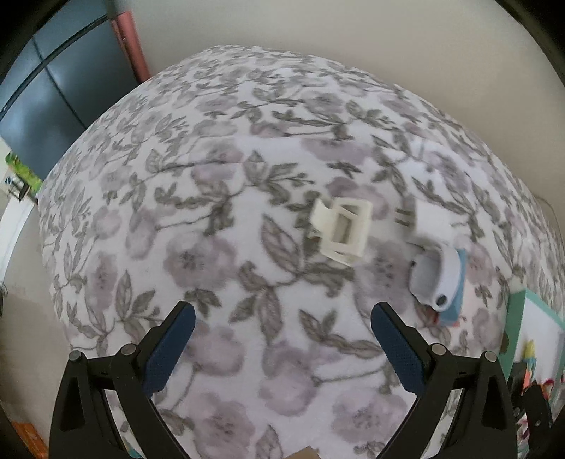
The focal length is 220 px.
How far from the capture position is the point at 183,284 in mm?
179

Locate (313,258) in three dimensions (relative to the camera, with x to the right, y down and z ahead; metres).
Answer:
(0.027, 0.014, 0.184)

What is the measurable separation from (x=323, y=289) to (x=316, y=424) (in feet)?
0.388

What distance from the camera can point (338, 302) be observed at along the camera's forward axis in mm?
169

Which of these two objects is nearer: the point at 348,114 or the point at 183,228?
the point at 183,228

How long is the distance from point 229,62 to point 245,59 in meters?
0.039

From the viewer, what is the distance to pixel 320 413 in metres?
0.133

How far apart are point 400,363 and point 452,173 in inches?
10.56

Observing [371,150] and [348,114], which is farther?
[348,114]

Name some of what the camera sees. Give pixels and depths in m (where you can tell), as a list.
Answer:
- dark cabinet [53, 88]
- white plug adapter [428, 220]: 0.165 m
- pale blue-white toy [436, 278]

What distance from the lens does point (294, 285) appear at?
17.6 cm

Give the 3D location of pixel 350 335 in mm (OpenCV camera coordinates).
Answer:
(56, 75, 158)

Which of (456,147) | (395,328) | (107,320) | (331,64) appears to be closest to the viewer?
(395,328)

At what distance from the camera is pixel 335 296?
0.561 ft

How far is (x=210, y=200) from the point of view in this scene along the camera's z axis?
210 millimetres

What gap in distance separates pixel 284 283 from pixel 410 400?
16.2 cm

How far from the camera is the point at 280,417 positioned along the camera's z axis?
0.438 feet

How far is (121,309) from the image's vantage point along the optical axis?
17.0cm
